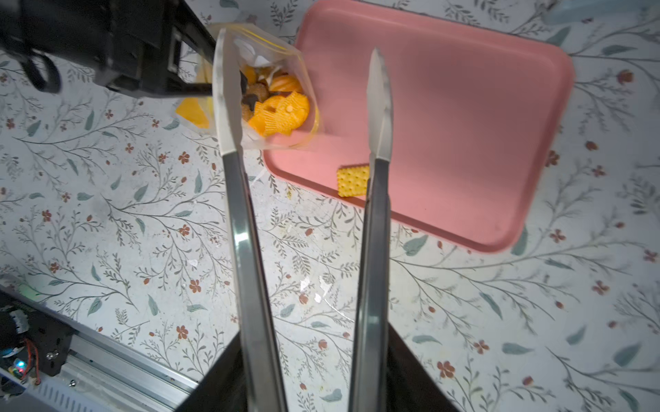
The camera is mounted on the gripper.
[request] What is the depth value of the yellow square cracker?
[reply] 276 millimetres
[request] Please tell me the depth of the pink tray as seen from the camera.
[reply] 262 millimetres
